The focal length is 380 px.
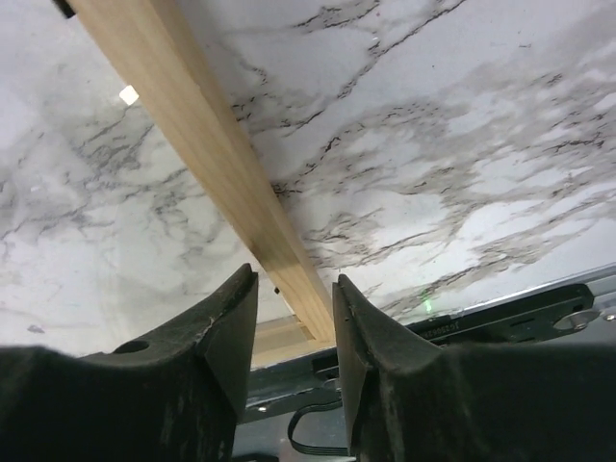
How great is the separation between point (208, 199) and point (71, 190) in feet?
0.15

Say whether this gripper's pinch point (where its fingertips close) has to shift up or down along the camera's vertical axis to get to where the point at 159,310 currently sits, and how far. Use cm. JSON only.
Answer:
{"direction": "down", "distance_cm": 2.2}

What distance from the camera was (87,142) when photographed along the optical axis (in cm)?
11.7

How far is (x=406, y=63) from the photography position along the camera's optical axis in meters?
0.11

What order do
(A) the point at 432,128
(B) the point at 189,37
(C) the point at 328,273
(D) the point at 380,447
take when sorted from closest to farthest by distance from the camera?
(D) the point at 380,447
(B) the point at 189,37
(A) the point at 432,128
(C) the point at 328,273

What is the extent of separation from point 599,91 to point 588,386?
0.13 m

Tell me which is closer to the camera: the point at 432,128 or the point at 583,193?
the point at 432,128

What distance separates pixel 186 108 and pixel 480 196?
4.83 inches

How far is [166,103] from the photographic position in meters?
0.10

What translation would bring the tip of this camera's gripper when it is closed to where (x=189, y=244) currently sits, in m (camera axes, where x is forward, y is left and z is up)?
(0.013, 0.047, 0.015)

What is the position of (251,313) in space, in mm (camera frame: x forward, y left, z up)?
(146, 23, -31)

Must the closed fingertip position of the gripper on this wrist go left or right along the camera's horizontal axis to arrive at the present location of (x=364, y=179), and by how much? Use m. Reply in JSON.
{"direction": "right", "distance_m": 0.026}

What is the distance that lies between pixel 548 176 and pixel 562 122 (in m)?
0.03

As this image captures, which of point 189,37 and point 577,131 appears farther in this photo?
point 577,131

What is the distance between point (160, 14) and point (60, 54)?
34 mm

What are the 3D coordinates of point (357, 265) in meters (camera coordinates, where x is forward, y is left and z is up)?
(0.190, -0.023, -0.016)

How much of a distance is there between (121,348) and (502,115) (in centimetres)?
13.3

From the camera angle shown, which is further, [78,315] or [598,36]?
[78,315]

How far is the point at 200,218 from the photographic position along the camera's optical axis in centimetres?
15.0

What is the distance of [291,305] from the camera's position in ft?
0.60

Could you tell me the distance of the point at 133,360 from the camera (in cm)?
6.6

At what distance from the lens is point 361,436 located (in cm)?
8.1

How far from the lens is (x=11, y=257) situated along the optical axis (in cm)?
15.5

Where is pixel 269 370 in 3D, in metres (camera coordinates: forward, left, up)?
(0.297, 0.033, -0.107)

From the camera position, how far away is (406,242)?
180mm

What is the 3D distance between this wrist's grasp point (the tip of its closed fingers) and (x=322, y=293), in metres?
0.04

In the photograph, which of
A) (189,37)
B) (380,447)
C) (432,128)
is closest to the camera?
(380,447)
